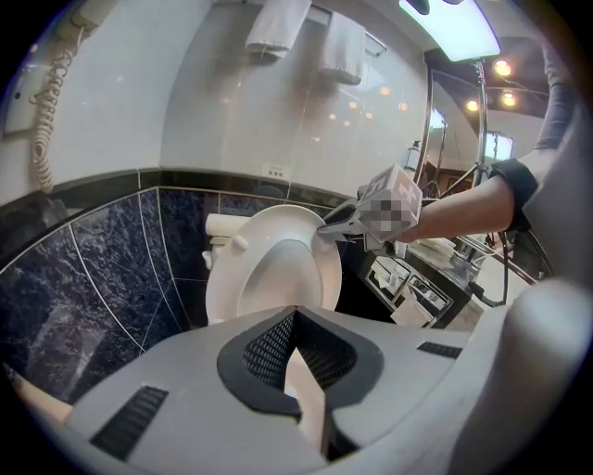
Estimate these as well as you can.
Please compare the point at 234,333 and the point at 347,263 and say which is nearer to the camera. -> point at 234,333
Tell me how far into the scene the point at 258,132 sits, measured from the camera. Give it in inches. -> 15.1
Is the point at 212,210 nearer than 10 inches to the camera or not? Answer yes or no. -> No.
